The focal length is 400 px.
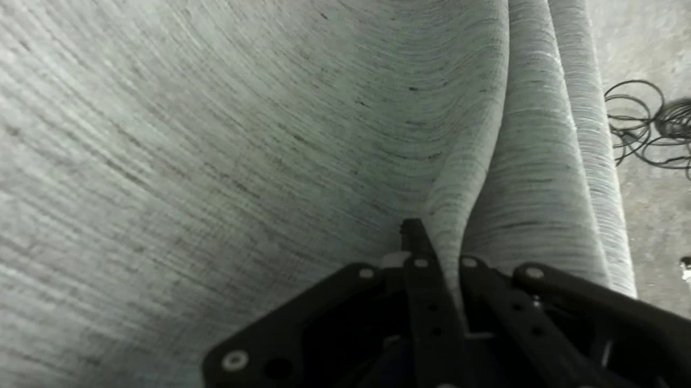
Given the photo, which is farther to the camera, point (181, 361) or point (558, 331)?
point (181, 361)

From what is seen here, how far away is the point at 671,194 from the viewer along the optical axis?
5.707 feet

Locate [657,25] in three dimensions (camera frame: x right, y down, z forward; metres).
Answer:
(1.018, -0.559, 1.304)

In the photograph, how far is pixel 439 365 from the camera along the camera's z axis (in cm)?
7.6

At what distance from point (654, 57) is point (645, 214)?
80.2cm

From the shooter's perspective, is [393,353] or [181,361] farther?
[181,361]

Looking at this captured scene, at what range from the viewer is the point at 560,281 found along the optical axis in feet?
0.376

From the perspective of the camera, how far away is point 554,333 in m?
0.088

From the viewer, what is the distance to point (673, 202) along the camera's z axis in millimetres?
1762

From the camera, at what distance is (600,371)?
0.247 ft

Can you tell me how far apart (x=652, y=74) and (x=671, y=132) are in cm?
27.7

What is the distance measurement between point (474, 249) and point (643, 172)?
1967 millimetres

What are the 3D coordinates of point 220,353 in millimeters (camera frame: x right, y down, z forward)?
(-28, 35, 88)

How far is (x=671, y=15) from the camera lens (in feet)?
4.183

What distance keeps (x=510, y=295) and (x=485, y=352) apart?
1.8 cm

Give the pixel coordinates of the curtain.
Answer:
[189,161]

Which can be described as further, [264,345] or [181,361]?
[181,361]

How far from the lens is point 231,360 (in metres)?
0.086
